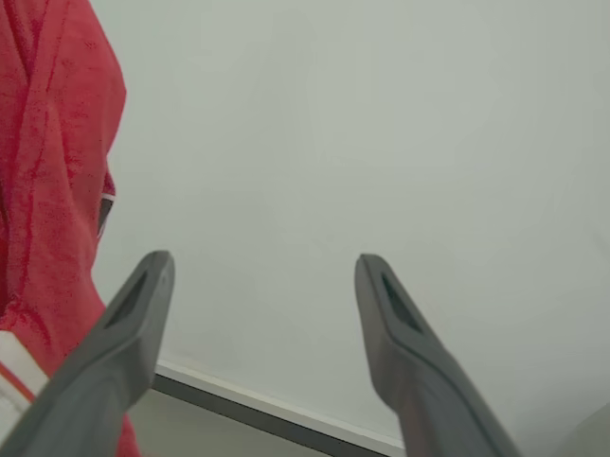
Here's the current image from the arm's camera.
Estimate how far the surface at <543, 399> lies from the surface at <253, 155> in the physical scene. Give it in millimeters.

Around 507 millimeters.

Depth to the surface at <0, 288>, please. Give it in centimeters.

Somewhere near 19.0 centimeters.

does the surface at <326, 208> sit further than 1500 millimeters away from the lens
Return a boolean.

False

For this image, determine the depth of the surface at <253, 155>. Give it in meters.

Close to 0.654 meters.

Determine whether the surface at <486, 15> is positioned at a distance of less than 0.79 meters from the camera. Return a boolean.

True

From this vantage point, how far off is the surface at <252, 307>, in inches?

Roughly 28.6 inches from the viewpoint.

